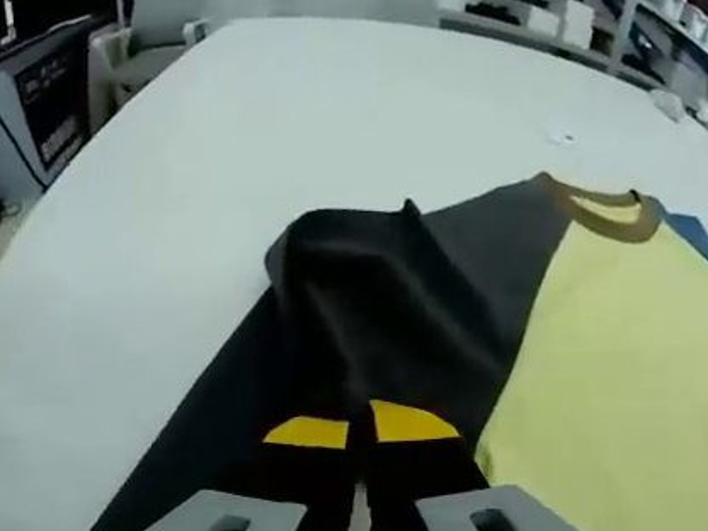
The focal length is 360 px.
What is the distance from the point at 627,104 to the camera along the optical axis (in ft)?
1.81

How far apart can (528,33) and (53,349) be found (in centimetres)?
231.2

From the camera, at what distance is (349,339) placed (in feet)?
0.46

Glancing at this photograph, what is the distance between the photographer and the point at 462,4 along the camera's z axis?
5.095 ft

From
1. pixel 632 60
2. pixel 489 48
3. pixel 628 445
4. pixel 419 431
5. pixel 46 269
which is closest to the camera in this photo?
pixel 419 431

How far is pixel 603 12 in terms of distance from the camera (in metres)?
1.87

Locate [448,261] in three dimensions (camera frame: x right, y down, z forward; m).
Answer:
(0.045, -0.002, 0.171)

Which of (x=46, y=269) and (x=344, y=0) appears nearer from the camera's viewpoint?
(x=46, y=269)

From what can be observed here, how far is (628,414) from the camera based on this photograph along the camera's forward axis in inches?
4.82

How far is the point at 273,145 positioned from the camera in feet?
0.84

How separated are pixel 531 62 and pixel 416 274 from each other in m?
0.73

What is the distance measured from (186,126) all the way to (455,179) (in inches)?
8.97

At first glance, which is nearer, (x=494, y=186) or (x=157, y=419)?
(x=157, y=419)

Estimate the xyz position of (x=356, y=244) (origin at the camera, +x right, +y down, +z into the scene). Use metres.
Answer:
(0.001, -0.010, 0.167)

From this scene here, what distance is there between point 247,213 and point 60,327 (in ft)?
0.41

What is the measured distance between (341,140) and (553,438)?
243mm

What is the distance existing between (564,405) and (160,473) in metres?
0.16

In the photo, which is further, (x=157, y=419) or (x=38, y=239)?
(x=38, y=239)

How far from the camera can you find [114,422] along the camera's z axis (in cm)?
11.2

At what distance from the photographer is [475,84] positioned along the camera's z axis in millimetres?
417

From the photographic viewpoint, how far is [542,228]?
206 millimetres

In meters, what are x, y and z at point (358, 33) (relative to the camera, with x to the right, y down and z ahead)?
(0.010, -0.443, 0.590)

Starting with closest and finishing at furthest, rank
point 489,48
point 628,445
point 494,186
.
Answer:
1. point 628,445
2. point 494,186
3. point 489,48
